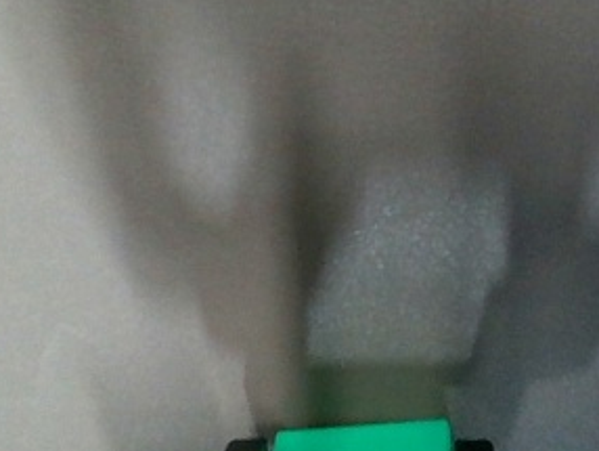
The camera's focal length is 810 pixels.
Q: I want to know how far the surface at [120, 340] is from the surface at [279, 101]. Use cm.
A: Approx. 6.6 cm.
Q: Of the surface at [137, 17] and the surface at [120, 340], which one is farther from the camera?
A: The surface at [120, 340].
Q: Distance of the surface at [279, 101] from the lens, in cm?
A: Approx. 14.0 cm.
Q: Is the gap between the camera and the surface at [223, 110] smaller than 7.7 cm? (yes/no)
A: No.
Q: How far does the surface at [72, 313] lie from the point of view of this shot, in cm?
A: Approx. 17.4 cm.
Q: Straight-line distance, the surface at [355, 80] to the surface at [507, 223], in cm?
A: Approx. 3.8 cm.
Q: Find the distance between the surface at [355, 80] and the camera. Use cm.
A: Approx. 13.6 cm.
